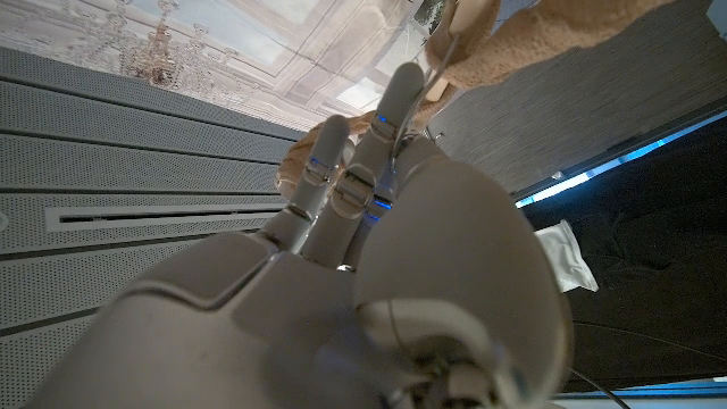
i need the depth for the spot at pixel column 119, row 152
101.7 cm.
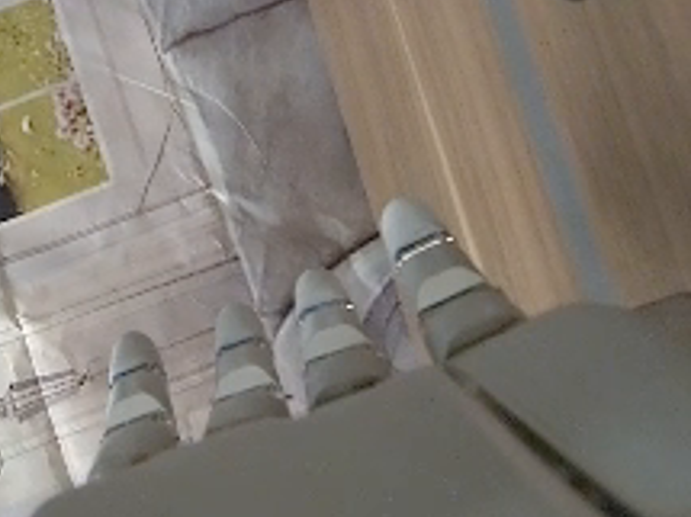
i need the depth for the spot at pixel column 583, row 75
22.7 cm.
